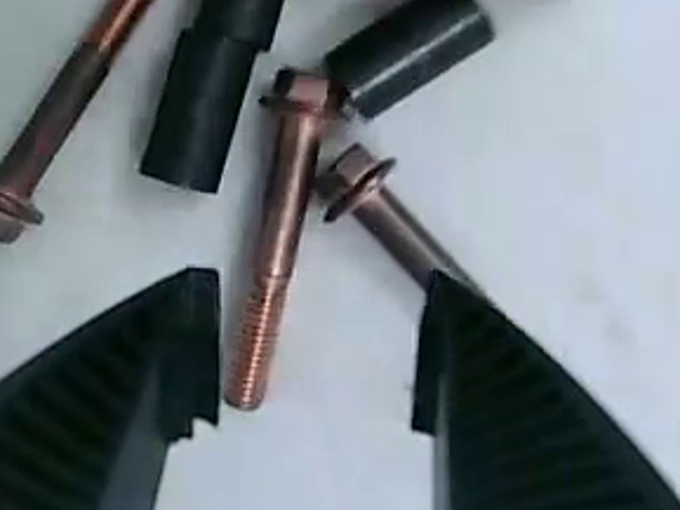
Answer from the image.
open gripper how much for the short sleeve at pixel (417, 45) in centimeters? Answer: 1.6 cm.
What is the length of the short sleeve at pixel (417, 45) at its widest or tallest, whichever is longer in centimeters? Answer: 3.3 cm.
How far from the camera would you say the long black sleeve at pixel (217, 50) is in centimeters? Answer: 21.9 cm.
